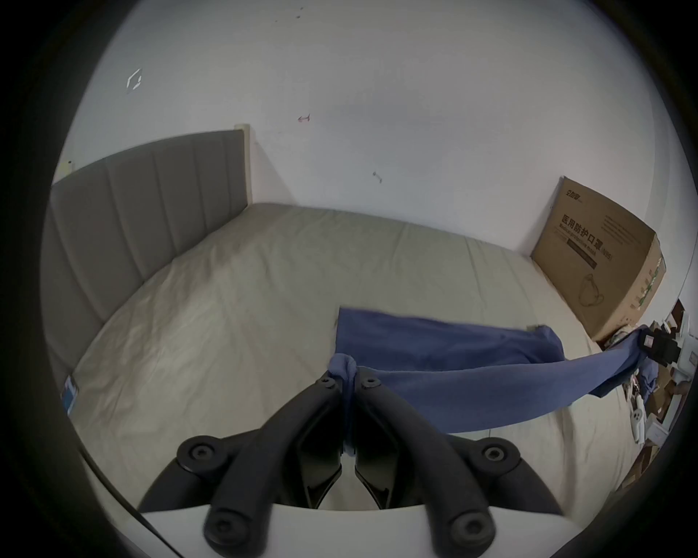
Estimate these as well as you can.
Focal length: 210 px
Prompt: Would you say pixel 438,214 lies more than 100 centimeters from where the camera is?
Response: no

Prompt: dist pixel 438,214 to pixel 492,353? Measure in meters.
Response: 0.684 meters

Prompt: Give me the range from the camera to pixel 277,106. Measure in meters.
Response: 0.636 meters

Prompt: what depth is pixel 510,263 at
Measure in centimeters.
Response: 70.9 centimeters

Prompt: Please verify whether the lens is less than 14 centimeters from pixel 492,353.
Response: no

